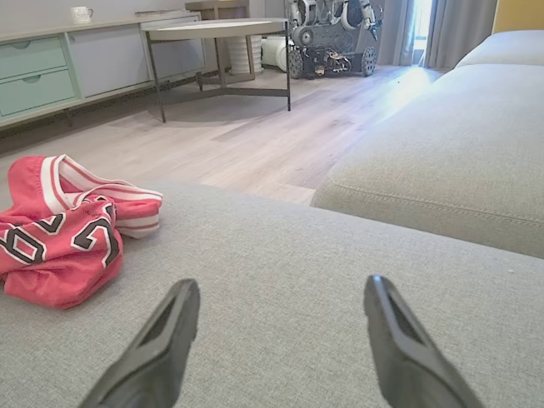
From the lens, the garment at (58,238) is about 14 in away.
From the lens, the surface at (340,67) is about 132 in away.
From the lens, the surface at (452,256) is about 15 in away.
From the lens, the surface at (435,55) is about 139 in away.
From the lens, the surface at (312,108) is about 98 in away.
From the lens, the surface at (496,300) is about 12 in away.
